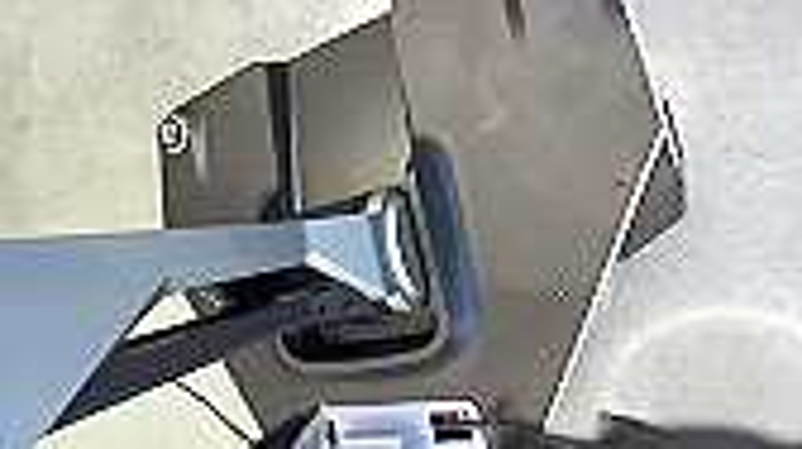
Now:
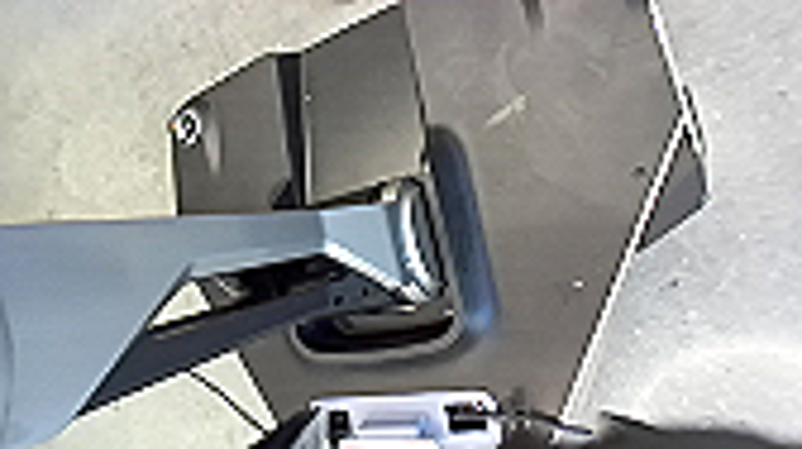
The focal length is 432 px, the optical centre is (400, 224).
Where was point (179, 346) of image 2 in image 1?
[155, 360]
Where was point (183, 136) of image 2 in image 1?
[170, 144]
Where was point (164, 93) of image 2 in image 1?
[152, 99]
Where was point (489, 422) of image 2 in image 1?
[474, 432]
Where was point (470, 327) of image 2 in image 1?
[455, 336]
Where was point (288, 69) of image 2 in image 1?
[276, 78]
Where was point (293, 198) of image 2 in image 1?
[279, 207]
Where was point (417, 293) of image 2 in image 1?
[401, 303]
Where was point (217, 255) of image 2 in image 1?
[196, 267]
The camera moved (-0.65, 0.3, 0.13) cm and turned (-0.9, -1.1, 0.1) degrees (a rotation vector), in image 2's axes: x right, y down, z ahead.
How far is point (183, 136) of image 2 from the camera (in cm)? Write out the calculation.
Match in image 1: (170, 144)
Lens distortion: small
With the camera's turn undone = (170, 144) rotated by (0.9, 1.1, -0.1) degrees = (180, 138)
Parallax in x = 180 - 183 = -3 px, too small to triangulate
Estimated depth ≈ 63.2 cm
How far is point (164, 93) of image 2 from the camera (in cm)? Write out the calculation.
Match in image 1: (152, 99)
Lens distortion: small
With the camera's turn undone = (152, 99) rotated by (0.9, 1.1, -0.1) degrees = (162, 93)
Parallax in x = 162 - 164 = -2 px, too small to triangulate
Estimated depth ≈ 103.1 cm
